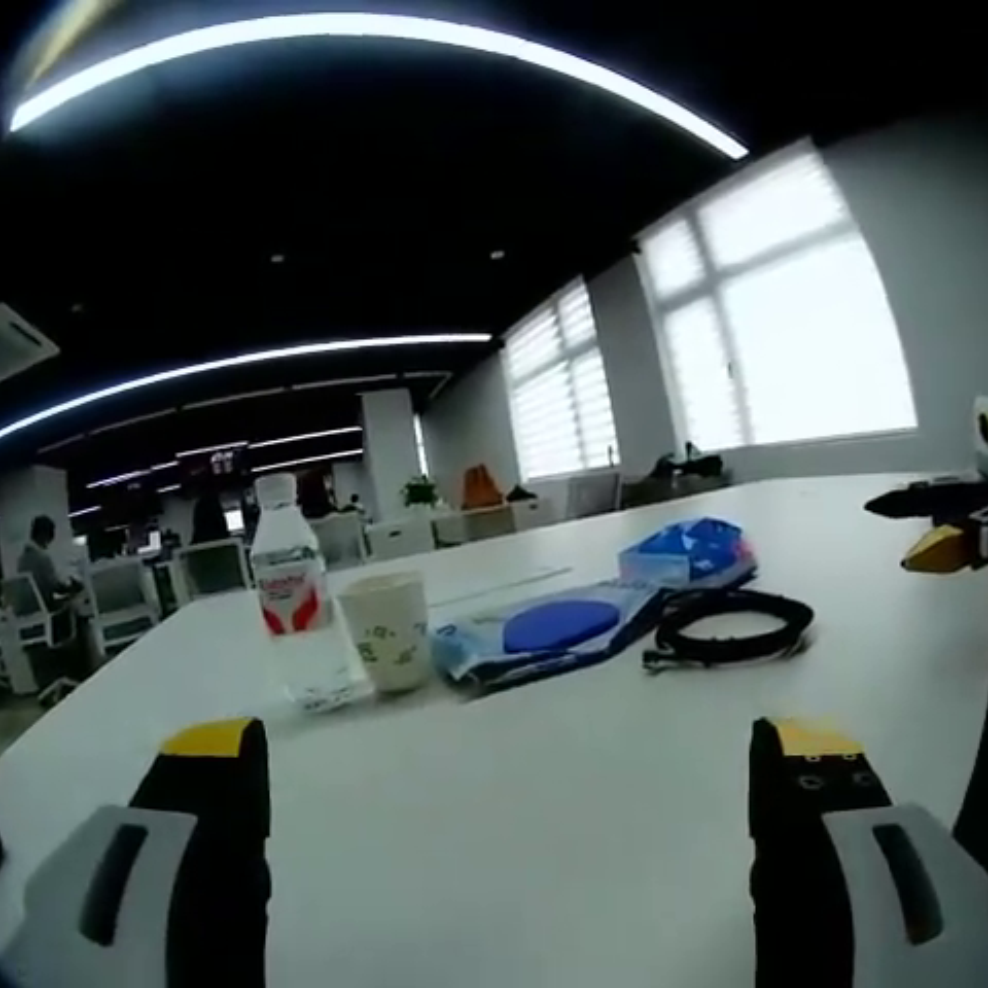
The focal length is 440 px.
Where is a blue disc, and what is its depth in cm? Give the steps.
Position in the image: (552, 626)
Edge pixels: (506, 631), (618, 618)
Apparent span = √((618 - 506)² + (631 - 618)²) = 113 px
True span ≈ 9.9 cm
Distance from the camera = focal length · true span / apparent span = 440 · 9.9 / 113 = 38.5 cm
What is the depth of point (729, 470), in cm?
254.8
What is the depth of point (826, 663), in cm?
22.3
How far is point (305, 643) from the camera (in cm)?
28.2
